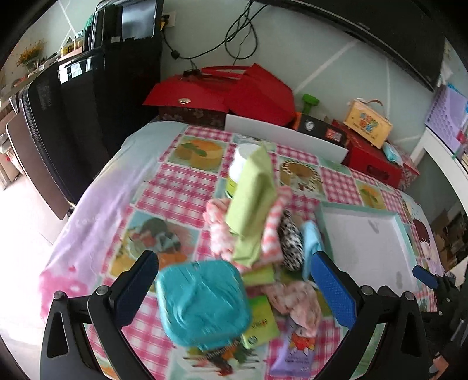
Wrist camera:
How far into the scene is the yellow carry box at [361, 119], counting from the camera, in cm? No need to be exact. Around 54 cm
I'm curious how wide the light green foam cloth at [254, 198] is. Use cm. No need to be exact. Around 5 cm
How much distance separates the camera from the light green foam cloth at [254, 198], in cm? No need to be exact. Around 24 cm
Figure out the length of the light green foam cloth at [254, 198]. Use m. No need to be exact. Around 0.16 m
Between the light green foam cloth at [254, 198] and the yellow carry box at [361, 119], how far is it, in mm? Around 673 mm
